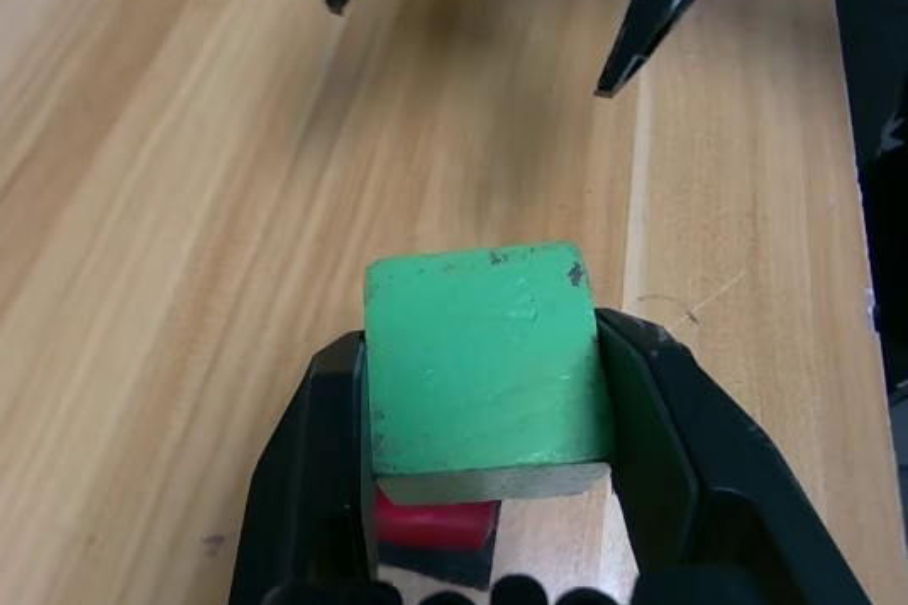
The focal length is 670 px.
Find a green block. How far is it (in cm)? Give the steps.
Location: (481, 358)
Opposite edges: (475, 250), (494, 500)
Span in the image = sqrt((494 - 475)^2 + (500 - 250)^2) = 251 px
Actual span: about 4.9 cm
Depth = focal length * actual span / span in the image = 670 * 4.9 / 251 = 13.1 cm
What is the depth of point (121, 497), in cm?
21.6
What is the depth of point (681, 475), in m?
0.084
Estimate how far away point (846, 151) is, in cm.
28.0
